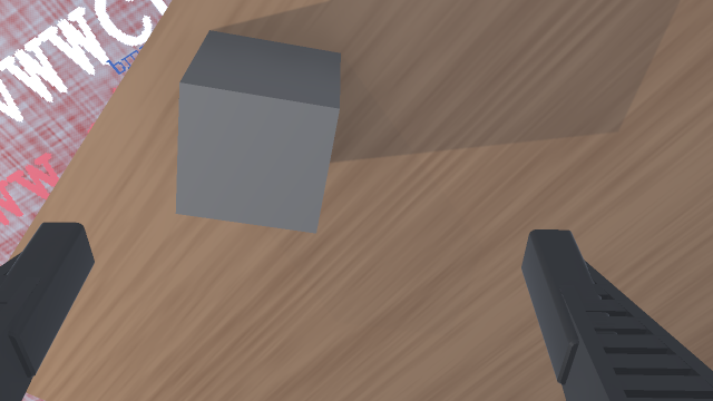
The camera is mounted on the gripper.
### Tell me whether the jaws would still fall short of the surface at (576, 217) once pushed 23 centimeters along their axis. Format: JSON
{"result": false}

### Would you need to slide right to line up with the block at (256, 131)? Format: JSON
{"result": false}

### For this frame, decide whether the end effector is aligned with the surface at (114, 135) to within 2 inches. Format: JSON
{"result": false}

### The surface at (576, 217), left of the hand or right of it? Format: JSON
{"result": "right"}

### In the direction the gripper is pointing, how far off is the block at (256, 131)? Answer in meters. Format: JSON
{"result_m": 0.072}

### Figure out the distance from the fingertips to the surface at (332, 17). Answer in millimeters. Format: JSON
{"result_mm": 125}

